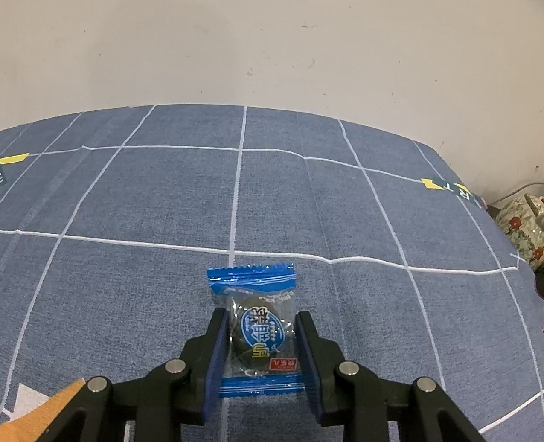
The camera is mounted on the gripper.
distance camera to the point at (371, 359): 11.6 cm
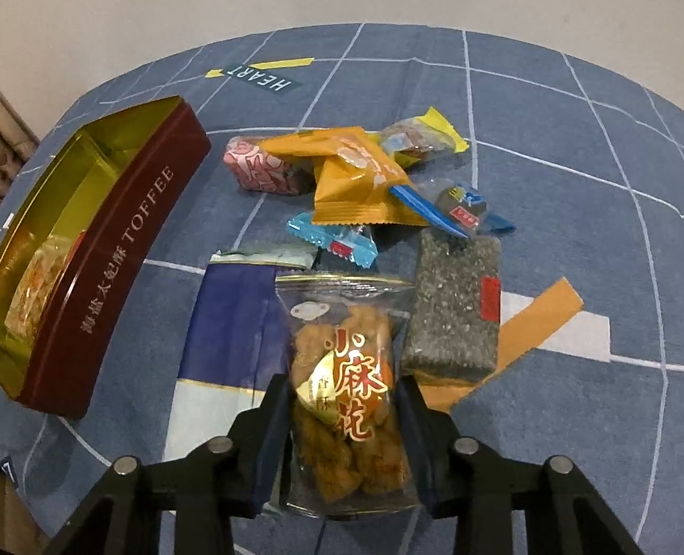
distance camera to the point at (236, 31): 36.3 cm
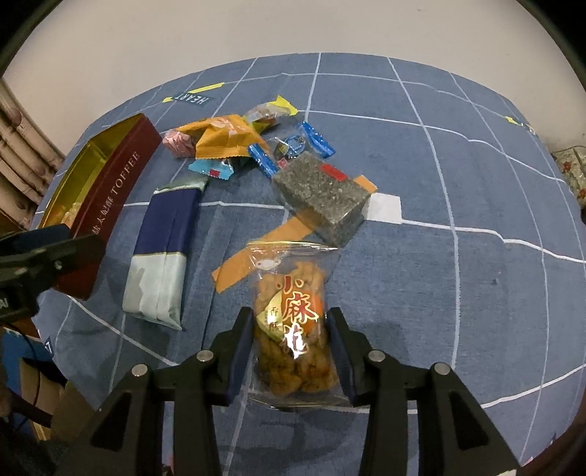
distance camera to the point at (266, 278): 11.7 cm
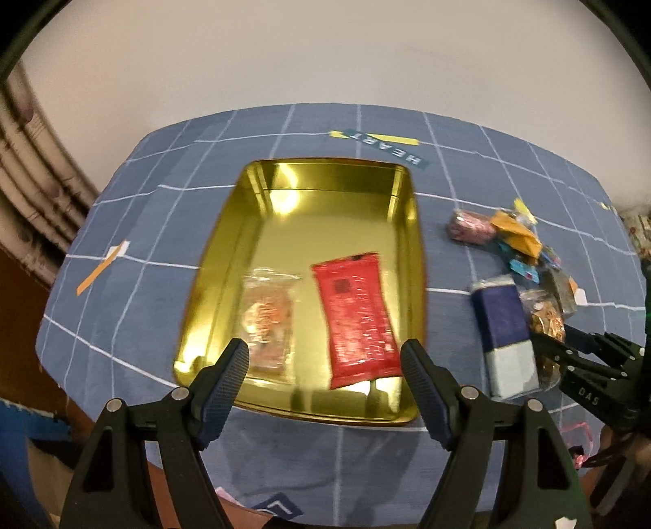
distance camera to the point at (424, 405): 7.8 cm
